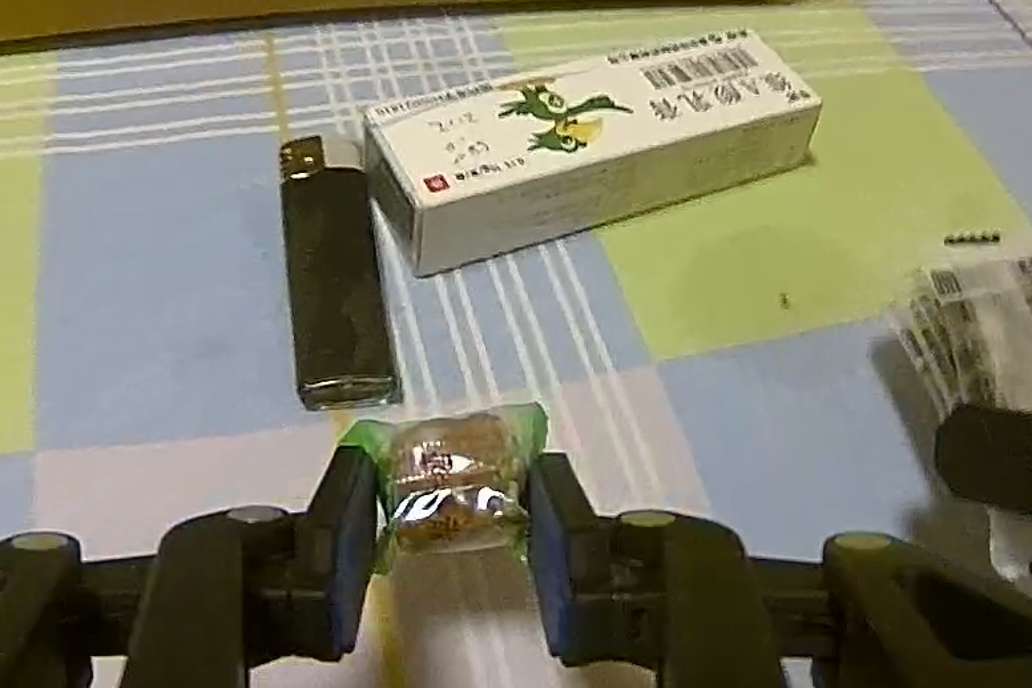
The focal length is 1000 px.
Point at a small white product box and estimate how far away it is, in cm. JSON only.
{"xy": [479, 172], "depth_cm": 24.0}
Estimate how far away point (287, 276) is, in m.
0.24
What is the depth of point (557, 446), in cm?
22.1
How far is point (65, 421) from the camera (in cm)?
21.3
